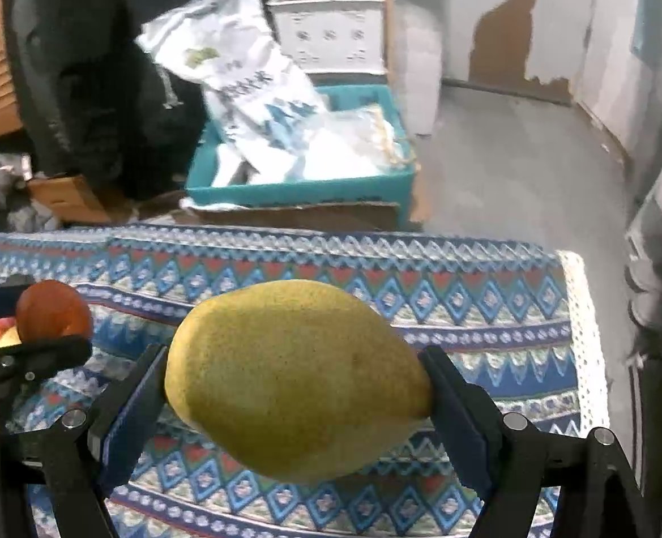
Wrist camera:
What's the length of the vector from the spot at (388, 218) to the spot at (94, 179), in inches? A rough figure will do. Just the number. 23
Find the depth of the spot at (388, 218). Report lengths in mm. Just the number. 549
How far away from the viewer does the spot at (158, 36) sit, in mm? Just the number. 393
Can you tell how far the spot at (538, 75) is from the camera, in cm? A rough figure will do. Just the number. 123
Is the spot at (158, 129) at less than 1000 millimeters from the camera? yes
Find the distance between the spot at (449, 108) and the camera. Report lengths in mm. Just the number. 1243
